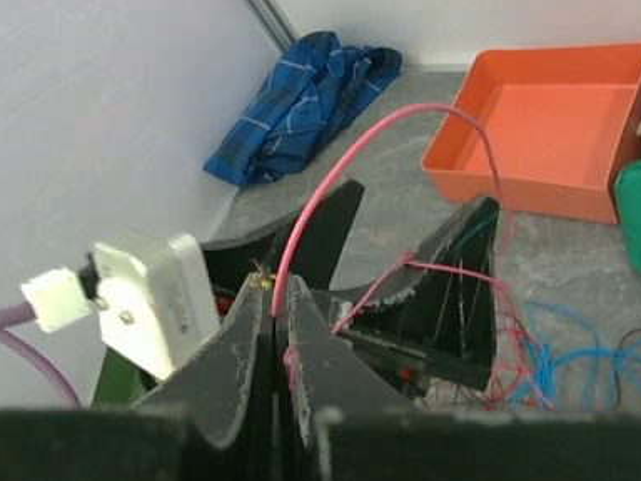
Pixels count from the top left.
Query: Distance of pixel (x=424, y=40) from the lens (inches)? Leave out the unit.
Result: 34.9
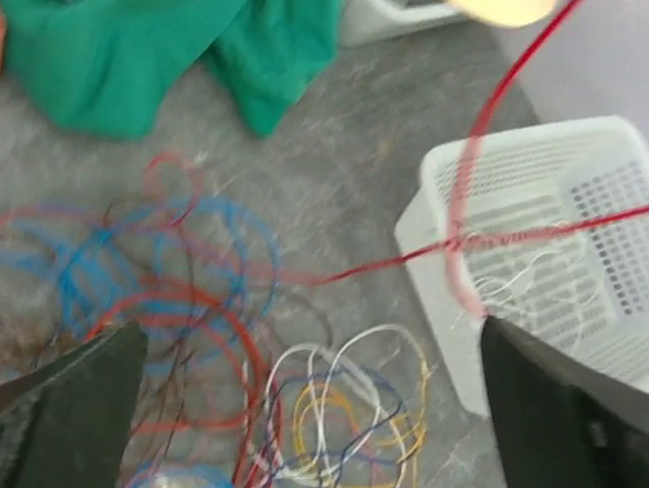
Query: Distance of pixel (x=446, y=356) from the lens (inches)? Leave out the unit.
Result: 21.9
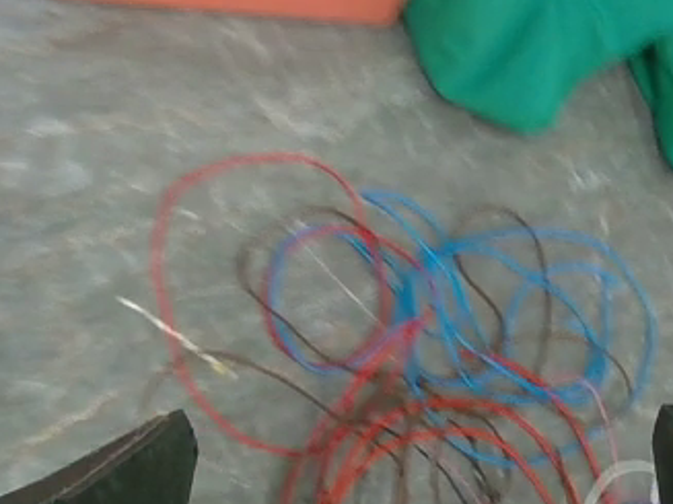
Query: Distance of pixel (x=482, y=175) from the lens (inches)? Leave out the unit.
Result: 19.2
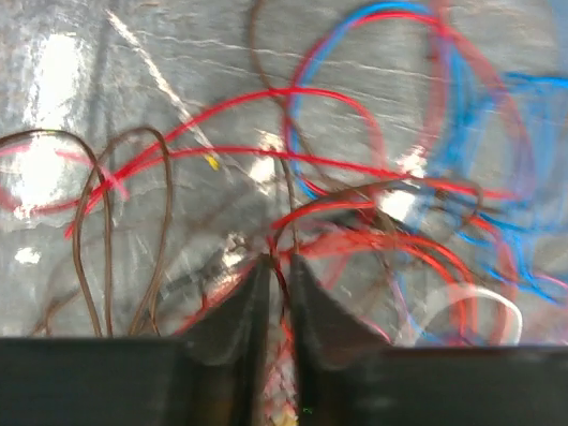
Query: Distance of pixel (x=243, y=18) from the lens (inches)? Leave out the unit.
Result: 5.5
